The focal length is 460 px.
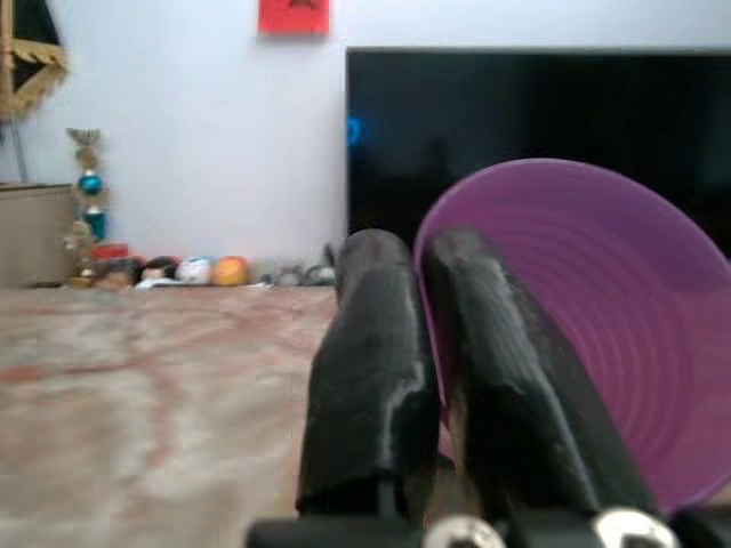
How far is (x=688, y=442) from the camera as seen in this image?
94 millimetres

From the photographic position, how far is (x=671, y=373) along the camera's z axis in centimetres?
10.7

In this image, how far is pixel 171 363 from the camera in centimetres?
51.9

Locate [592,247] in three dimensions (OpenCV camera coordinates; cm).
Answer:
(5.9, -0.6, 11.8)

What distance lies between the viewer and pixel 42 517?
11.60 inches

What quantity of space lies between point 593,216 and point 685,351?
3.7 centimetres

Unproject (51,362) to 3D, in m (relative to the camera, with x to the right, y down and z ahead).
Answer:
(-0.357, 0.107, 0.523)

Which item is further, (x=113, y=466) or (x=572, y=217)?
(x=113, y=466)

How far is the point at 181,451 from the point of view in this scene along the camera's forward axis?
0.361m

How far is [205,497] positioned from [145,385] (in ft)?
0.652

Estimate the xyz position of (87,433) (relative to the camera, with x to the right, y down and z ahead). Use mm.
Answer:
(-234, 139, 387)

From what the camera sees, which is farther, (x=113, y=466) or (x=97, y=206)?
(x=97, y=206)

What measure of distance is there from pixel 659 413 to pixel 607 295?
30 millimetres

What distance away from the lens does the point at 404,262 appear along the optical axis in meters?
0.080

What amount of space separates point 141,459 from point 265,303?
404mm

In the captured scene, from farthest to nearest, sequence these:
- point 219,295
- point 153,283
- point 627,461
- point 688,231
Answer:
point 153,283 > point 219,295 > point 688,231 > point 627,461

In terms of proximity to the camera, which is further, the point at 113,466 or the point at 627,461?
the point at 113,466

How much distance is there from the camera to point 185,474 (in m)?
0.334

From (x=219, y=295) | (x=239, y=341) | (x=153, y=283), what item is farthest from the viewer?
(x=153, y=283)

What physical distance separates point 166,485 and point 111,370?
0.752 feet

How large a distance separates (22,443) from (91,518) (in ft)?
0.435

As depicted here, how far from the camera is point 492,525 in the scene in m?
0.071

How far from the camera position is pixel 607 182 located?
0.340 ft
